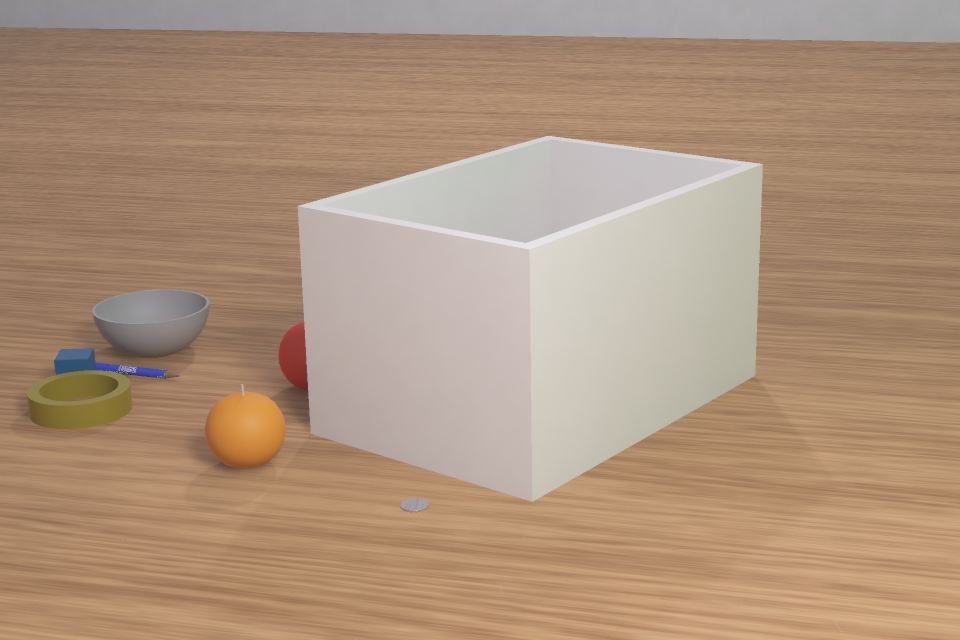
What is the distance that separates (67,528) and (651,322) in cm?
53.9

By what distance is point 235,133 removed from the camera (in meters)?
2.88

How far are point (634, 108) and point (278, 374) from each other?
1.57 metres

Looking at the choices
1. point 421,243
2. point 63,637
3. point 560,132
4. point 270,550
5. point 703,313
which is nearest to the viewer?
point 63,637

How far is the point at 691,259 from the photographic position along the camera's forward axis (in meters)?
1.46

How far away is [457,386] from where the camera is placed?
52.81 inches

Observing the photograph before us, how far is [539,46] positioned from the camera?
386.9cm

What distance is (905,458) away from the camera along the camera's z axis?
1392mm

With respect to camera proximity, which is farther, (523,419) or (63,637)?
(523,419)

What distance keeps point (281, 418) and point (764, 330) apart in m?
0.61

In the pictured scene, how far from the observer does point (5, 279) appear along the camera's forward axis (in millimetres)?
1995

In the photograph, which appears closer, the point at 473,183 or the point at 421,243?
the point at 421,243

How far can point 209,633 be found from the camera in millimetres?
1119

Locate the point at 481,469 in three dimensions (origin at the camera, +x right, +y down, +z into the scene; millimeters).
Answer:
(1, 128, 1349)

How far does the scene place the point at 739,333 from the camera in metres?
1.56

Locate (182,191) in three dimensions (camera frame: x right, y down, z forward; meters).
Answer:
(-0.463, -0.200, 2.445)

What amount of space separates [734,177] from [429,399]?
37.5cm

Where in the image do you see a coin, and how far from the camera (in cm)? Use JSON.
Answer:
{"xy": [414, 505], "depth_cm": 131.4}
